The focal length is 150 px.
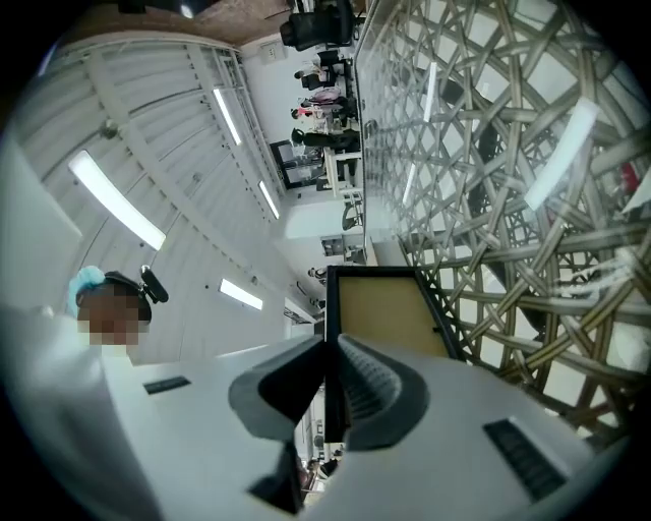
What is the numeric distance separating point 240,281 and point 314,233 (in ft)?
7.528

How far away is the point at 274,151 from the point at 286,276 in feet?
14.178

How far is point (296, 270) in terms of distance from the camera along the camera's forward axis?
553.4 cm

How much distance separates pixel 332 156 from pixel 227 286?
7.403 feet

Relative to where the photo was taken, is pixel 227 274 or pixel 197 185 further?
pixel 227 274

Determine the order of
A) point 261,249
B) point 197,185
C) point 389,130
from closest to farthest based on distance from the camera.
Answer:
point 389,130 → point 197,185 → point 261,249

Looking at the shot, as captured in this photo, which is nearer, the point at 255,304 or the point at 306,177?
the point at 255,304

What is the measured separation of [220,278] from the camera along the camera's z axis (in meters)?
2.346

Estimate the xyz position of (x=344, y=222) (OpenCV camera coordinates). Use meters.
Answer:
(0.254, -0.748, 3.040)

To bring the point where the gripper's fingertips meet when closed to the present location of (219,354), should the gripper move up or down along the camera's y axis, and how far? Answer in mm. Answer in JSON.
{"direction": "down", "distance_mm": 1541}

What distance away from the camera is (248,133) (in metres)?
3.065

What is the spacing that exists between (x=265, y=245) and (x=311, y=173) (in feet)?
9.888

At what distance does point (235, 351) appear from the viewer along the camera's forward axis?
2.356 metres

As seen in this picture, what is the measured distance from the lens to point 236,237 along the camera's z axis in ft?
9.558

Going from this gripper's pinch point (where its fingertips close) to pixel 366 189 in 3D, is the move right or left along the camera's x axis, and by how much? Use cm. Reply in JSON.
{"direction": "right", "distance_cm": 10.9}

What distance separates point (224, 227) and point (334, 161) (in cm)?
236.7

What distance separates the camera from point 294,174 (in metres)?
4.981

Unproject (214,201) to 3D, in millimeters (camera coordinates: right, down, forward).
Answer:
(-2151, -1049, 2303)

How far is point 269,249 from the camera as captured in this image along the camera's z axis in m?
4.326

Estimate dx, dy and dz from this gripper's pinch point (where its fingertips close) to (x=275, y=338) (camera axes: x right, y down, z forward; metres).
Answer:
(-1.606, 2.201, 3.829)

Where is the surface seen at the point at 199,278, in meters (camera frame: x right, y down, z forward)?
(-2.019, 0.292, 1.911)

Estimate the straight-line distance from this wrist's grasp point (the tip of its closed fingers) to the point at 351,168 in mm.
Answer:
2304

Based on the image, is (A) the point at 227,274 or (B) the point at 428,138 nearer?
(B) the point at 428,138

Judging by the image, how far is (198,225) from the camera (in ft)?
6.141

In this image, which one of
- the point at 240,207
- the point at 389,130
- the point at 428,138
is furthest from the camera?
the point at 240,207

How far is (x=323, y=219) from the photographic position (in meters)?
4.461

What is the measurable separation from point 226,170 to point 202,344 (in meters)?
3.290
